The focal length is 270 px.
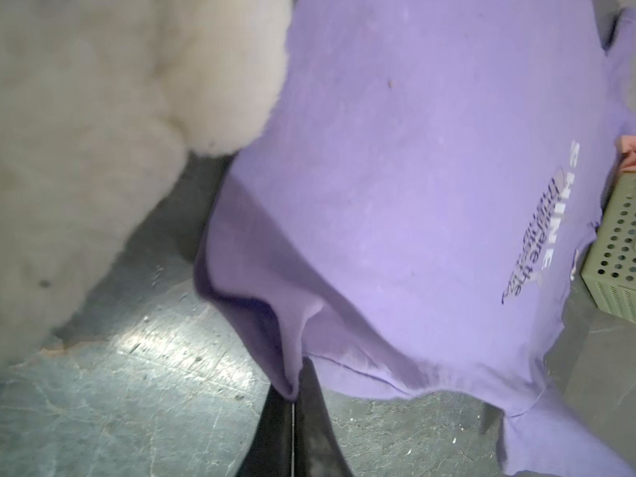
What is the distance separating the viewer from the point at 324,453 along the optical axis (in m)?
0.06

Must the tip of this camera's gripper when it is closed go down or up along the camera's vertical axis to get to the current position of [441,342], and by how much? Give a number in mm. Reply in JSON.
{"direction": "down", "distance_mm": 40}

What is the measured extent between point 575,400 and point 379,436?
72.0cm

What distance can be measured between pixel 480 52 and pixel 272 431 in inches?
8.50

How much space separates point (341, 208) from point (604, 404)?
87.8 centimetres

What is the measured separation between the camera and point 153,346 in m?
0.12

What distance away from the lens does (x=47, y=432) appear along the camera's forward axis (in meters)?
0.10

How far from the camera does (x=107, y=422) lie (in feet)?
0.37

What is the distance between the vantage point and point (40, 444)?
10.1 centimetres

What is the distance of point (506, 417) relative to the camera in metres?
0.35

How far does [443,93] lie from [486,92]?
48 millimetres

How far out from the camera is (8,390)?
0.300 feet

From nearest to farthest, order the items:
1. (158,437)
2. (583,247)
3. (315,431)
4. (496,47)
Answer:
1. (315,431)
2. (158,437)
3. (496,47)
4. (583,247)

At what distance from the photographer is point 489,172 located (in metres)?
0.21

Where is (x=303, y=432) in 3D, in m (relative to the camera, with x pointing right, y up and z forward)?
(-0.004, -0.043, 0.065)

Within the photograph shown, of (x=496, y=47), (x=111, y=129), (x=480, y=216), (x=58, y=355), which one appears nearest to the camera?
(x=111, y=129)

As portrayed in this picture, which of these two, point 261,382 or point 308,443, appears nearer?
point 308,443

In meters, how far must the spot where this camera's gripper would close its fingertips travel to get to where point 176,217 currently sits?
0.08

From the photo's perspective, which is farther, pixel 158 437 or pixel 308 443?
pixel 158 437

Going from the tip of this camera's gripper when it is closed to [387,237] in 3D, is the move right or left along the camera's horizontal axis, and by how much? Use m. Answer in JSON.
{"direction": "right", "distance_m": 0.049}

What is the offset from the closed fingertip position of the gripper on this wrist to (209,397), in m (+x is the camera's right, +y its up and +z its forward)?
(-0.049, -0.032, 0.045)

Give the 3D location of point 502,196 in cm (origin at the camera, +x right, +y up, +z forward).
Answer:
(14.9, 3.3, 23.2)

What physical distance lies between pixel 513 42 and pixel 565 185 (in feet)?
0.69

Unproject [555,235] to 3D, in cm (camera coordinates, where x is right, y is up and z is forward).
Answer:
(28.0, 0.4, 34.6)

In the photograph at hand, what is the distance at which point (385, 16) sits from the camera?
0.12 metres

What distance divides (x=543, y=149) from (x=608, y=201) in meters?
0.41
